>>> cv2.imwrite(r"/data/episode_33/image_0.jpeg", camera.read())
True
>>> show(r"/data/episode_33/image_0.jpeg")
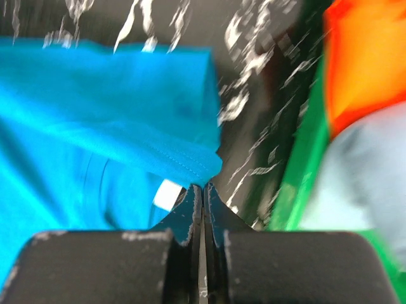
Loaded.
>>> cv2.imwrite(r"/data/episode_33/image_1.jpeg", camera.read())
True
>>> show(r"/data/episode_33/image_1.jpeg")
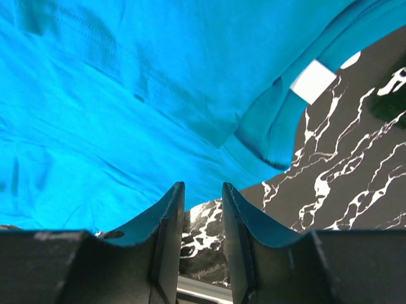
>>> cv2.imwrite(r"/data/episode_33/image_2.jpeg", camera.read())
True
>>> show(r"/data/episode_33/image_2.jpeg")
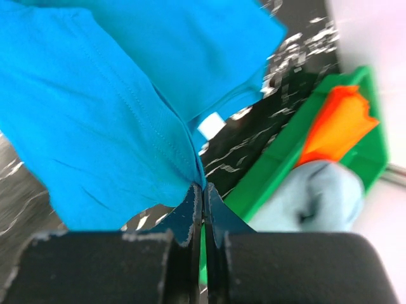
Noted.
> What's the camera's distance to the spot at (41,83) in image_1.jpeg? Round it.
8 in
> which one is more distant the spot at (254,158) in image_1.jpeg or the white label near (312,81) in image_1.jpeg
the spot at (254,158) in image_1.jpeg
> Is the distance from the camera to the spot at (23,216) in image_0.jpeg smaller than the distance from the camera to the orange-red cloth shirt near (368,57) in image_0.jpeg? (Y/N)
N
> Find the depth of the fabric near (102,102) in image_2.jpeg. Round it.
8 in
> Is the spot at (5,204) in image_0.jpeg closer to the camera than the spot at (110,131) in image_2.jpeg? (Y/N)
N
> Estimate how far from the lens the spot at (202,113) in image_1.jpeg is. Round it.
8 in
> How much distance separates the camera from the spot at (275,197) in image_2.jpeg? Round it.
12 in
